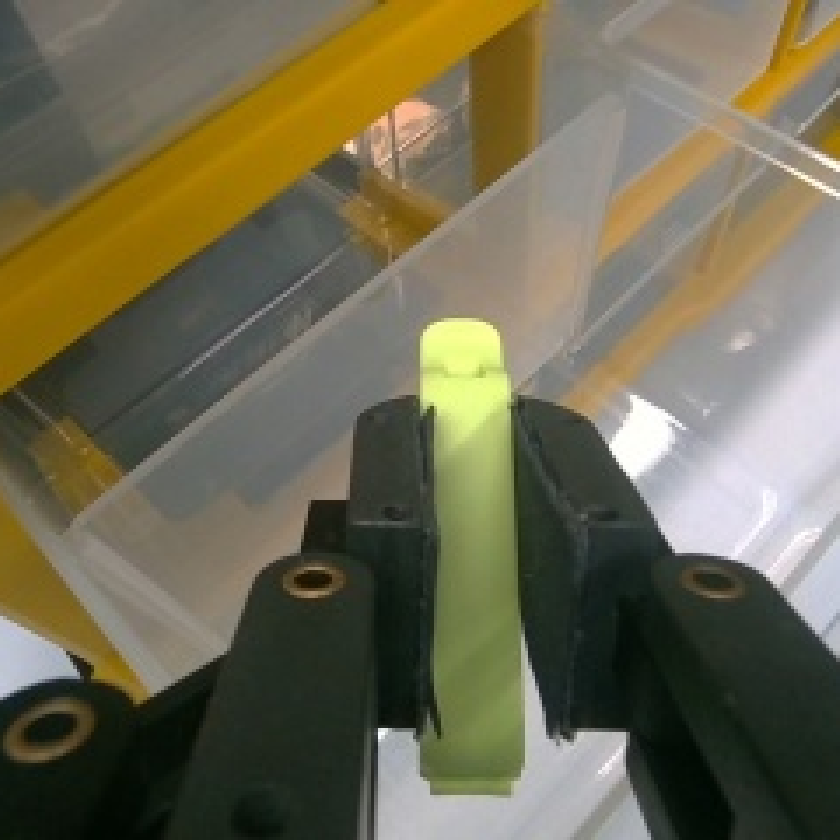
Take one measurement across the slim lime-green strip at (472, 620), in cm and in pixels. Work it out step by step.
Real size ≈ 5.7 cm
Edges: (472, 323), (472, 792)
Size in pixels = 792 − 323 = 469 px
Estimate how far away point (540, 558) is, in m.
0.083
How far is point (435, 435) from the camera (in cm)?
9.4
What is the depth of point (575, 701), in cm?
7.8
